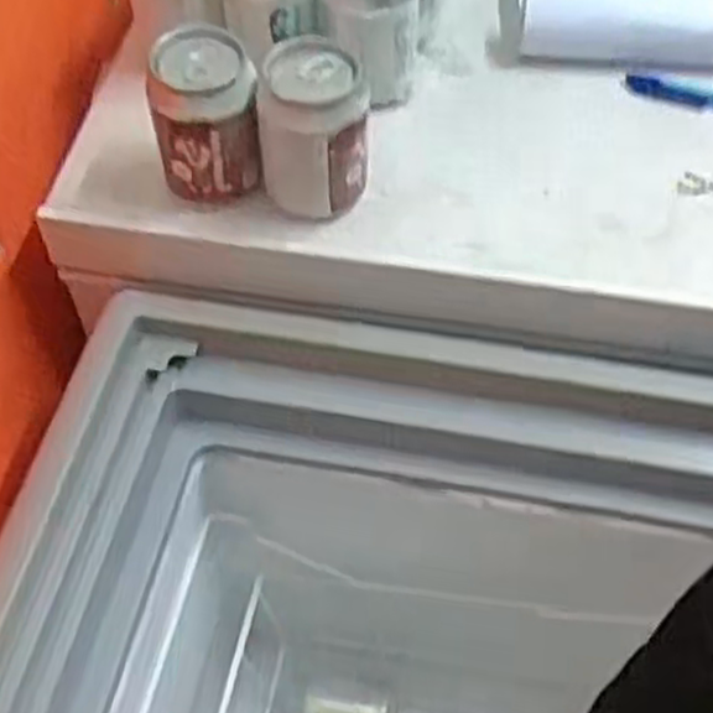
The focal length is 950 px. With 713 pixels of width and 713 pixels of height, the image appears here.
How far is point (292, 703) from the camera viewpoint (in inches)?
32.47

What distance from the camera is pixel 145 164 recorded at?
61.2cm

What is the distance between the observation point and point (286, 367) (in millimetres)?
587

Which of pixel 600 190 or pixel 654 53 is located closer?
pixel 600 190

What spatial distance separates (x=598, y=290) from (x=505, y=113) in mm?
157

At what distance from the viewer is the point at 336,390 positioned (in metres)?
0.584

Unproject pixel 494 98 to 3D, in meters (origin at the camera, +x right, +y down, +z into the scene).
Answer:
(0.094, -0.176, 0.654)

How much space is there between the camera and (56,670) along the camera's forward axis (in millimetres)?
606

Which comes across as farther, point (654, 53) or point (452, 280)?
point (654, 53)

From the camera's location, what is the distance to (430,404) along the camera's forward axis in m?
0.578

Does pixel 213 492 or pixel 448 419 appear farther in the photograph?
pixel 213 492

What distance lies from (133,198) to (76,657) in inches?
11.77

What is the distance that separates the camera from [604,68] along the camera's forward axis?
0.662 meters

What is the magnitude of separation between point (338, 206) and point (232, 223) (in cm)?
6.7

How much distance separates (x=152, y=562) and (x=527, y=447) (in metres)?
0.255

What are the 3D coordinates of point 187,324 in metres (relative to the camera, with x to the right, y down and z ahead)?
(-0.105, -0.020, 0.585)

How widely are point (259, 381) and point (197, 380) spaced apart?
0.039 metres

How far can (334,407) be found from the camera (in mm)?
587

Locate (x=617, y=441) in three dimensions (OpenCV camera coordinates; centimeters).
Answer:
(15.7, 5.1, 57.1)

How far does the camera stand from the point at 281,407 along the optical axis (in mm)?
594

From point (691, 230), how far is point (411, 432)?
21.1 cm
